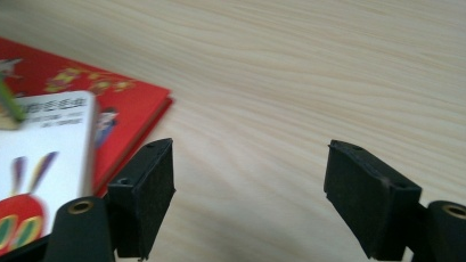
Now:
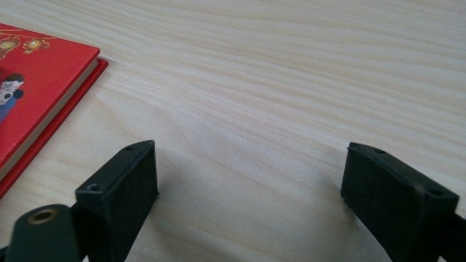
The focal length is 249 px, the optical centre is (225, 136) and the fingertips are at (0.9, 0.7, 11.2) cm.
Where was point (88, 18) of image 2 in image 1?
[157, 64]
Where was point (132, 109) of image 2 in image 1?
[194, 139]
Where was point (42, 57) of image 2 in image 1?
[129, 95]
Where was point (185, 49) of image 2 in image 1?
[234, 93]
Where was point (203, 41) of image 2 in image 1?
[248, 87]
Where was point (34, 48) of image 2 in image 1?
[123, 87]
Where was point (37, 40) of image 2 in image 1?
[125, 81]
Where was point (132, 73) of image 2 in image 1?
[193, 110]
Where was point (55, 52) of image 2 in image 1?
[138, 91]
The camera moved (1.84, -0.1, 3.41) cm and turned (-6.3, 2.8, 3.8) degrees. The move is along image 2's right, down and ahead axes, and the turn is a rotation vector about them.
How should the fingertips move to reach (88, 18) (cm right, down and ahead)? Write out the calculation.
Same point in image 1: (157, 64)
Lens distortion: small
Without the rotation = (157, 64) rotated by (6.3, -2.8, -3.8) degrees = (135, 37)
Disparity in x = 135 − 88 = 47 px
Pixels from centre = 135 − 225 = -90 px
Depth = (focal length × move right − pixels from centre × move ahead) / disparity = (249 × 1.84 − (-90) × 3.41) / 47 = (458.16 − (-306.9)) / 47 = 765.06 / 47 = 16.3 cm
Right of the camera ≈ -9.1 cm
Down from the camera ≈ -7.8 cm
From the fingertips = (right, down, depth) − fingertips = (-9.1, -7.8, 16.3) − (0.9, 0.7, 11.2) = (-10.0, -8.5, 5.1) cm
Between the fingers? no
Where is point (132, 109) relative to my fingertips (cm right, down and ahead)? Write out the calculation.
Same point in image 1: (194, 139)
Lens distortion: small
Without the rotation = (194, 139) rotated by (6.3, -2.8, -3.8) degrees = (181, 114)
Disparity in x = 181 − 132 = 49 px
Pixels from centre = 181 − 225 = -44 px
Depth = (focal length × move right − pixels from centre × move ahead) / disparity = (249 × 1.84 − (-44) × 3.41) / 49 = (458.16 − (-150.04)) / 49 = 608.2 / 49 = 12.4 cm
Right of the camera = (x − centre x) × depth / focal length = (132 − 225) × 12.4 / 249 = -4.6 cm
Down from the camera = (y − centre y) × depth / focal length = (109 − 136) × 12.4 / 249 = -1.3 cm
From the fingertips = (right, down, depth) − fingertips = (-4.6, -1.3, 12.4) − (0.9, 0.7, 11.2) = (-5.5, -2.0, 1.2) cm
Between the fingers? no
